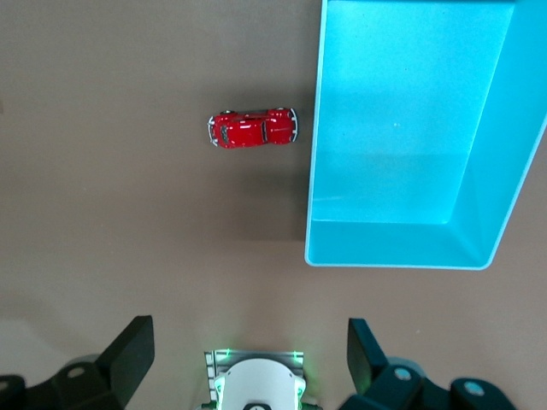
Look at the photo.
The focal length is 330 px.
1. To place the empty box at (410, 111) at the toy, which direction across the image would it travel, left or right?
Left
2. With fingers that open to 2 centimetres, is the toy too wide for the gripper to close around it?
Yes
